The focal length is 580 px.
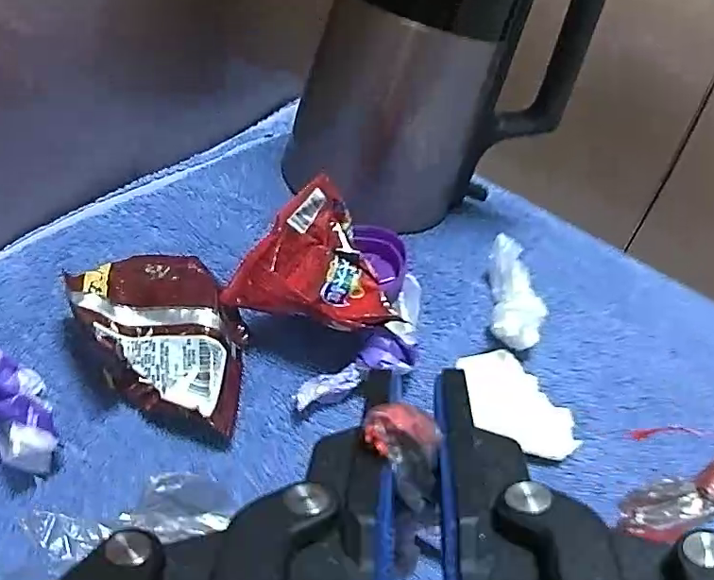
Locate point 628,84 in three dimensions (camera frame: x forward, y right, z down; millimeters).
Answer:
(959, 510, -383)

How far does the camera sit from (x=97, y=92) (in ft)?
1.126

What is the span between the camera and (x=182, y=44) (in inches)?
15.31

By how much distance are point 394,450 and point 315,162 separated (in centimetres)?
35.8

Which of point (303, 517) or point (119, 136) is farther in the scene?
point (119, 136)

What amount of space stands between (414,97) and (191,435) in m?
0.260

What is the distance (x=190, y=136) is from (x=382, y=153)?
16.9 cm

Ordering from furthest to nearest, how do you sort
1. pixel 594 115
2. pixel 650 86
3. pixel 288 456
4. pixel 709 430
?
1. pixel 594 115
2. pixel 650 86
3. pixel 709 430
4. pixel 288 456

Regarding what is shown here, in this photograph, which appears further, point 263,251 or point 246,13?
point 246,13

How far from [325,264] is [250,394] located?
0.081m

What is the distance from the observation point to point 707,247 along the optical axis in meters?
1.030

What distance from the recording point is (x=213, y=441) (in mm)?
278

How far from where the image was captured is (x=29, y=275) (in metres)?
0.321

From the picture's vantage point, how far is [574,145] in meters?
1.076

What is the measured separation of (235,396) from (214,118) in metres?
0.281

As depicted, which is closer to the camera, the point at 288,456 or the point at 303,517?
the point at 303,517

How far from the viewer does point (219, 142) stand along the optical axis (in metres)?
0.500

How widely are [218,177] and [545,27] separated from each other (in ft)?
2.701

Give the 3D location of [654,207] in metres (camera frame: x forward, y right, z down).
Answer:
(1.051, 0.599, -0.159)

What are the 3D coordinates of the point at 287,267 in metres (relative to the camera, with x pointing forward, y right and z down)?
(0.307, -0.037, -0.011)

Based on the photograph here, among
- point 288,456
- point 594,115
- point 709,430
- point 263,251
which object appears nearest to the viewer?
point 288,456

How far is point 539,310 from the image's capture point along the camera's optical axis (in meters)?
0.370

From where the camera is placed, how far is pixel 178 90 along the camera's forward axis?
414 millimetres
